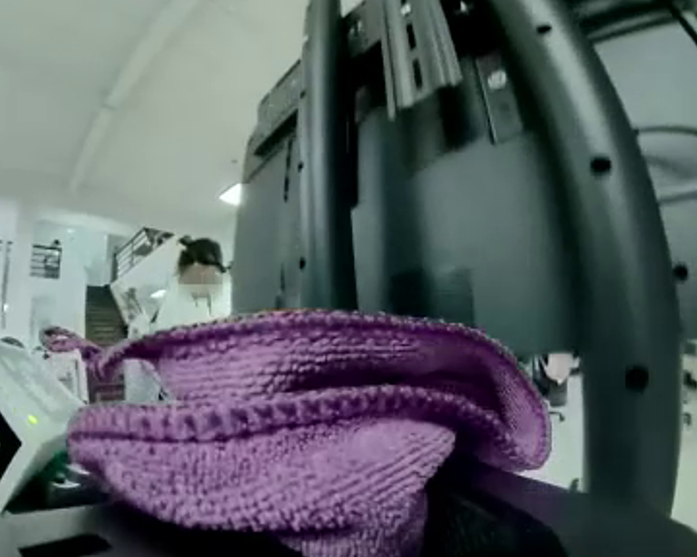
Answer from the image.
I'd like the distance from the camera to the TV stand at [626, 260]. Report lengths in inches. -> about 3.6 inches
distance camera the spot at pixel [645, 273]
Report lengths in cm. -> about 8.7 centimetres
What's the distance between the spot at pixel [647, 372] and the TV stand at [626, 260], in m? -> about 0.050 metres
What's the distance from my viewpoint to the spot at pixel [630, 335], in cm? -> about 8.7 centimetres
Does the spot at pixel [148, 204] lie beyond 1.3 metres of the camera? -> yep
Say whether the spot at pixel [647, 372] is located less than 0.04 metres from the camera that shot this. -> nope
